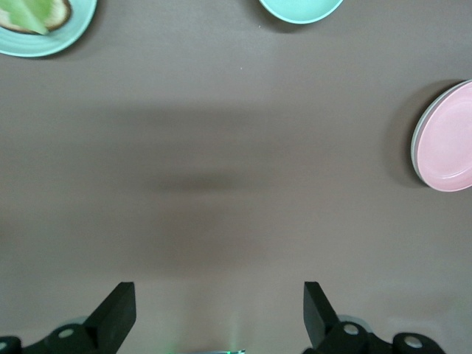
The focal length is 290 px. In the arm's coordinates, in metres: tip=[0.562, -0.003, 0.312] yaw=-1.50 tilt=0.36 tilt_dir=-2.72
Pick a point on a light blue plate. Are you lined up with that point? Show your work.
Light blue plate: at (18, 44)
Spot straight below the gripper: (205, 138)
Offset right in the picture ≈ -0.229 m
Offset up in the picture ≈ 0.139 m
Picture right, in the arm's axes = (cos(yaw), sin(yaw)) = (cos(-1.50), sin(-1.50)) = (0.071, -0.997)
Picture up, in the arm's axes = (-sin(yaw), cos(yaw)) = (0.997, 0.071)
Move = offset right × picture right + offset up × picture up = -0.229 × (0.071, -0.997) + 0.139 × (0.997, 0.071) = (0.122, 0.238) m
Target = tip + move = (0.562, -0.003) + (0.122, 0.238) = (0.684, 0.235) m
Distance to move = √(0.122² + 0.238²) = 0.267 m
Lined up (within 0.02 m)? 0.267 ≥ 0.02, so no
